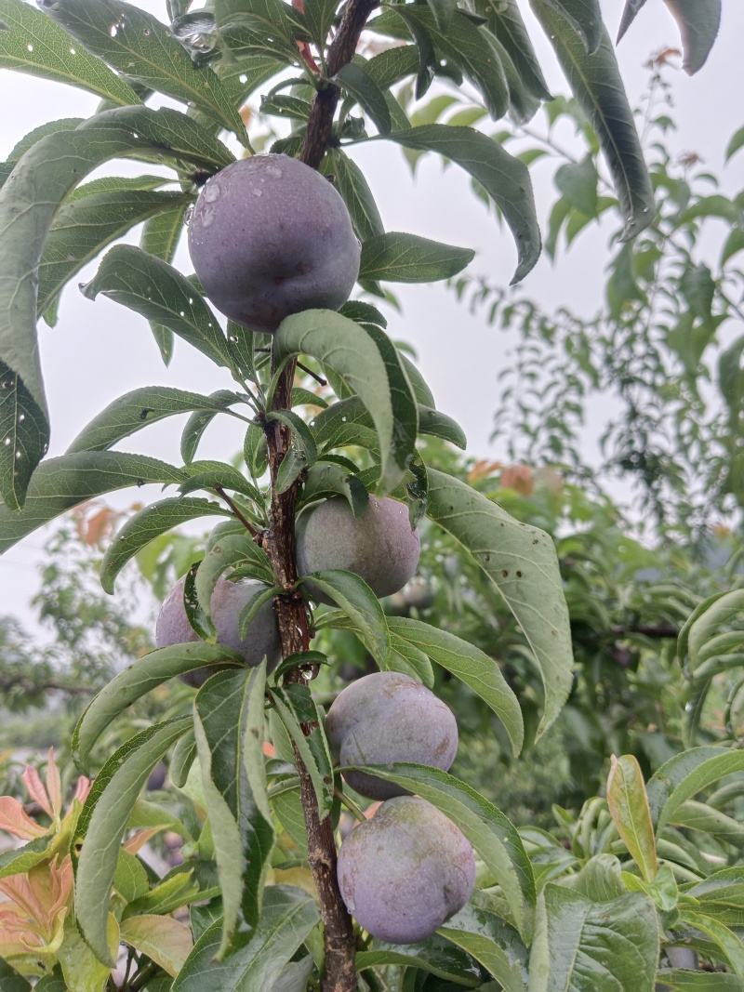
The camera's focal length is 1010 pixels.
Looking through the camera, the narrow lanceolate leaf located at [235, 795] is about 29.4 centimeters away.
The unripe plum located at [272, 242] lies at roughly 32.3 centimeters from the camera.
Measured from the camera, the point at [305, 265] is 33.1 centimeters away.
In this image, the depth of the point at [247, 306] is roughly 33.7 centimeters.
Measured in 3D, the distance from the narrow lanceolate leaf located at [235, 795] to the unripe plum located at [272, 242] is 17.1 centimeters.
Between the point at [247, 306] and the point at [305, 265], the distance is 2.4 centimeters.
